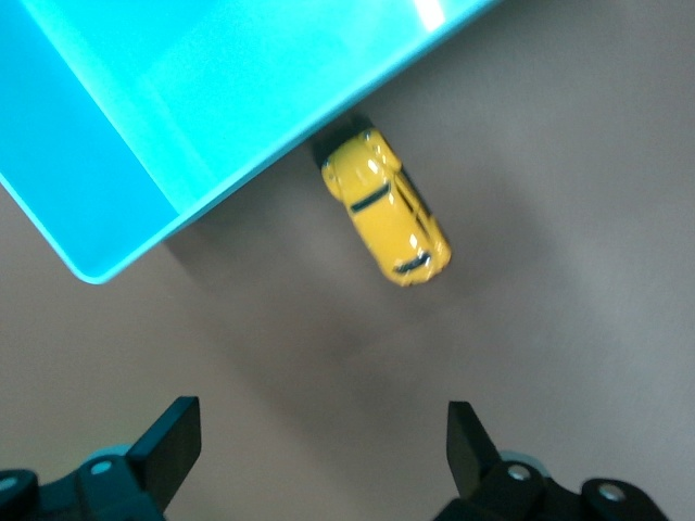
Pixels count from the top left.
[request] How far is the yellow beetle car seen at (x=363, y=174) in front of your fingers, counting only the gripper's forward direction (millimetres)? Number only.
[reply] 109
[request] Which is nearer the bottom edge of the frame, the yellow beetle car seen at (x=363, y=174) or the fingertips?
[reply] the fingertips
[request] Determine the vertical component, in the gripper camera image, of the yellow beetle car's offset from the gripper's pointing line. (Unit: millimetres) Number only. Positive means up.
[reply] +110
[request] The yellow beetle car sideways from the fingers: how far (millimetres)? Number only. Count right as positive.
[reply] +18
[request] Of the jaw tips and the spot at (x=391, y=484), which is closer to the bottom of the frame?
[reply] the spot at (x=391, y=484)
